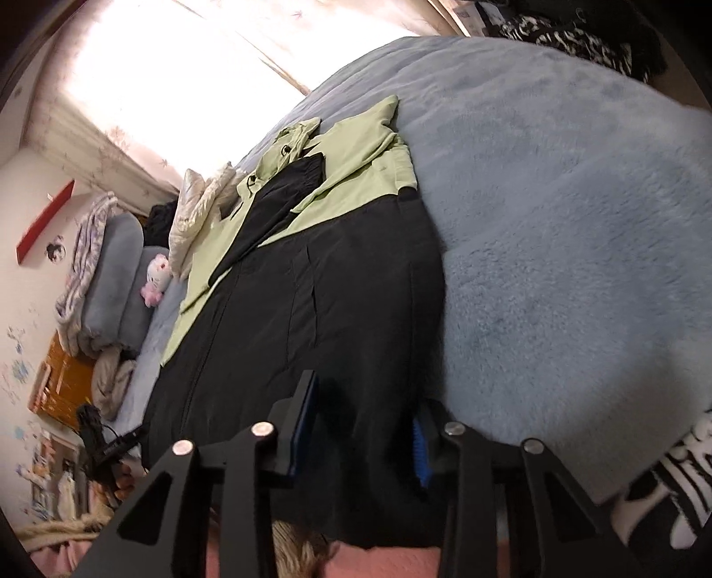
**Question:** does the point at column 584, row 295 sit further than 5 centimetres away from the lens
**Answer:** yes

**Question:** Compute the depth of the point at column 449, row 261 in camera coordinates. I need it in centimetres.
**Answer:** 13.5 centimetres

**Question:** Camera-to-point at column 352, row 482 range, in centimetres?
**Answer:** 9.8 centimetres

